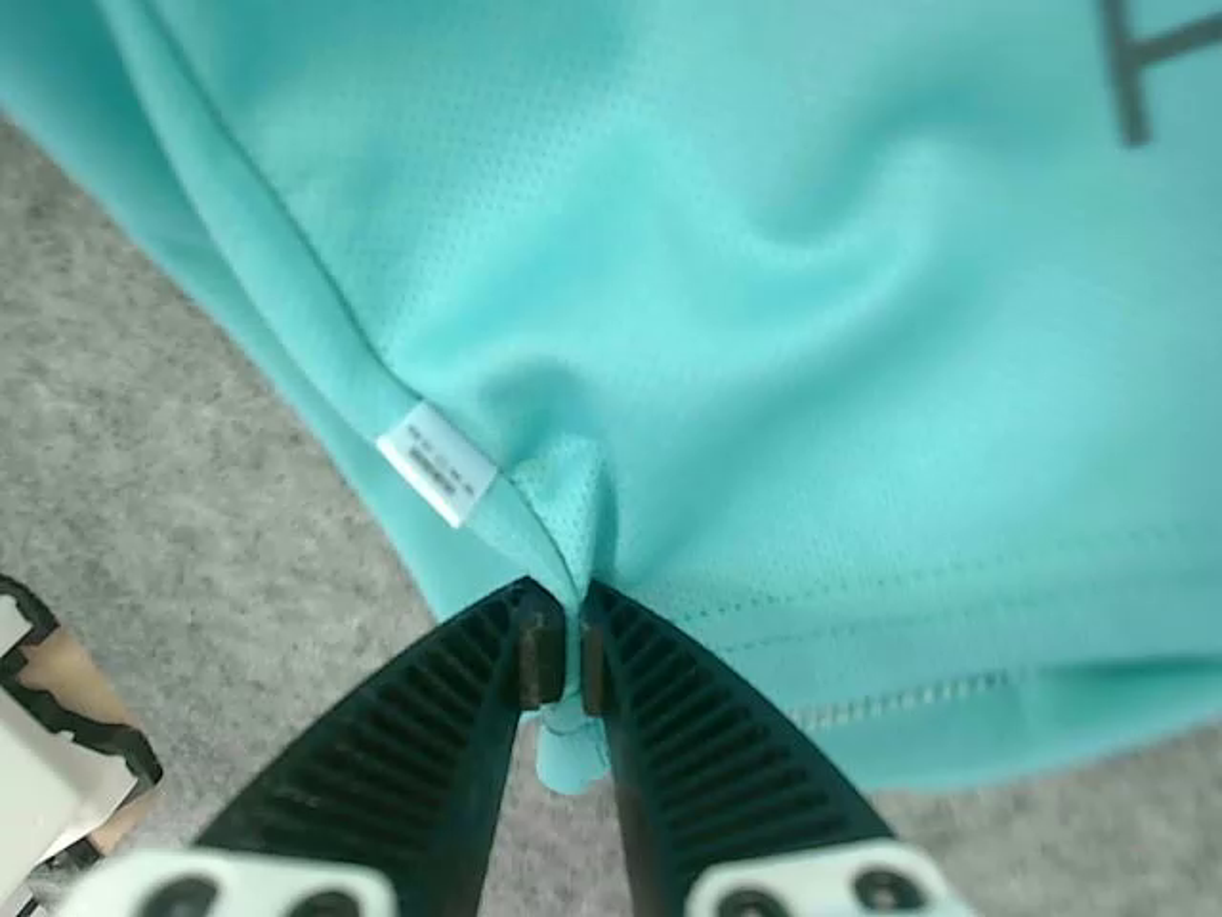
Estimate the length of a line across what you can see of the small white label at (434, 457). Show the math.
True size ≈ 1.8 cm
Edge pixels: (399, 422), (478, 501)
Apparent size = √((478 − 399)² + (501 − 422)²) = 112 px
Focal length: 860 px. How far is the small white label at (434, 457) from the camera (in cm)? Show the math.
Depth = focal length × true size / apparent size = 860 × 1.8 / 112 = 13.8 cm
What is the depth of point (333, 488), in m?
0.172
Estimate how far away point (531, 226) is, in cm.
12.6
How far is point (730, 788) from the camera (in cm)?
8.9
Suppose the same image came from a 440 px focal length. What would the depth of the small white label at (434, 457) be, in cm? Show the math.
Depth = focal length × true size / apparent size = 440 × 1.8 / 112 = 7.1 cm
